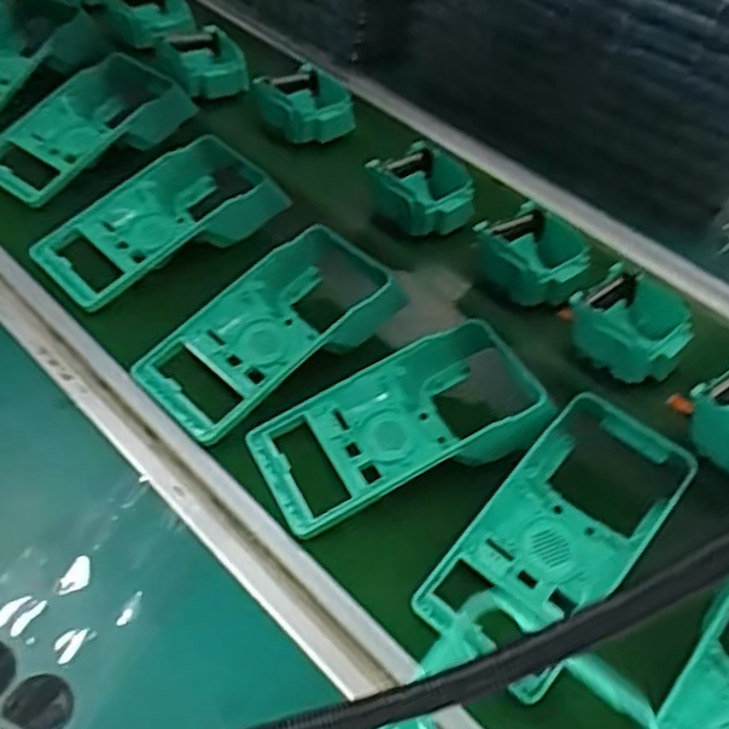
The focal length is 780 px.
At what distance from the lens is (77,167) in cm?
64.6

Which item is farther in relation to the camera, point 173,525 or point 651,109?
point 651,109

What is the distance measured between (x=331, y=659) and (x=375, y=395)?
6.60 inches

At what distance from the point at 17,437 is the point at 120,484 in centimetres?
8.3

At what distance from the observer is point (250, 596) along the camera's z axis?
414 millimetres

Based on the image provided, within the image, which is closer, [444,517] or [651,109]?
[444,517]

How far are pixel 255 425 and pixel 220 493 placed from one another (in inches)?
1.94

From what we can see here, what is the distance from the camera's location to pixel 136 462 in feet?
1.520

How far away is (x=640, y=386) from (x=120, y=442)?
0.370m

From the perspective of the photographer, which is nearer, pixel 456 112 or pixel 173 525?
pixel 173 525

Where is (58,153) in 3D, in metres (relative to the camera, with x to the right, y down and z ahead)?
(-0.265, -0.183, 0.672)

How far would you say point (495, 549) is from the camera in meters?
0.431

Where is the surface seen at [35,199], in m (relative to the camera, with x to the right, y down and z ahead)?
(-0.269, -0.135, 0.634)

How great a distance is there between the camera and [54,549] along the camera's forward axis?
1.414 feet

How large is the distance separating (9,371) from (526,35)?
54.3 centimetres

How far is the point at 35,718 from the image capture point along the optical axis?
1.182 ft

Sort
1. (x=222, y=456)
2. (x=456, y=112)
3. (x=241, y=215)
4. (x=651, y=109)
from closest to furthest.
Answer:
(x=222, y=456) < (x=241, y=215) < (x=651, y=109) < (x=456, y=112)

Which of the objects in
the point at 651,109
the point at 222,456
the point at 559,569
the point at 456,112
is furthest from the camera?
the point at 456,112

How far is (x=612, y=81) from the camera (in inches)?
27.70

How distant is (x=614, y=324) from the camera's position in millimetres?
571

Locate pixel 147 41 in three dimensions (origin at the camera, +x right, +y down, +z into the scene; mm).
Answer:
(-232, -346, 831)

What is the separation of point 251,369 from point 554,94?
0.445 m

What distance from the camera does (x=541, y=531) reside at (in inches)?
17.46
